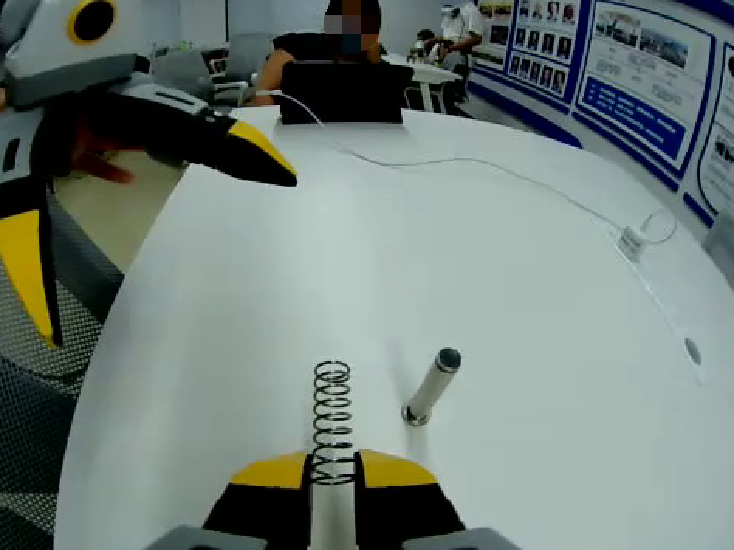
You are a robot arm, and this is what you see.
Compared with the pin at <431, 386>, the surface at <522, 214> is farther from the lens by 22.6 cm.
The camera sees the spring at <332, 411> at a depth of 16.5 cm.
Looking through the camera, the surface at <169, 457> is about 12.7 cm away.
